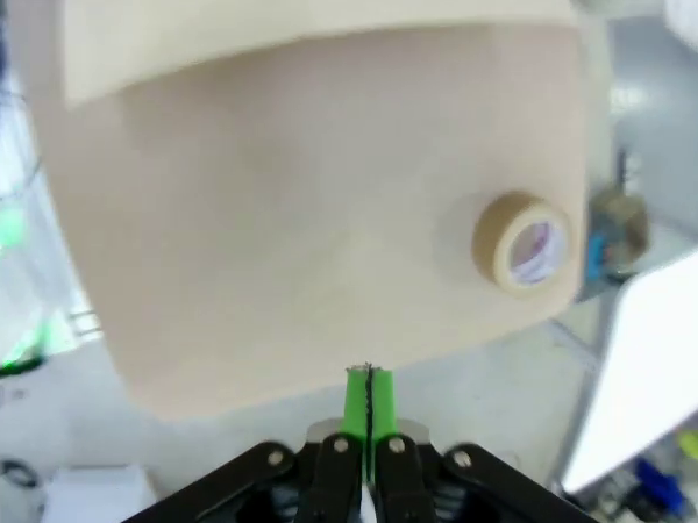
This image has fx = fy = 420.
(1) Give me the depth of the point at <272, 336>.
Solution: About 0.447 m
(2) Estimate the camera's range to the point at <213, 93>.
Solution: About 0.341 m
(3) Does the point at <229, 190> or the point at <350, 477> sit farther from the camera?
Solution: The point at <229, 190>
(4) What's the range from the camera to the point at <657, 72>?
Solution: About 1.475 m
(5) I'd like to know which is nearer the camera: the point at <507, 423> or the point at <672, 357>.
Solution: The point at <672, 357>
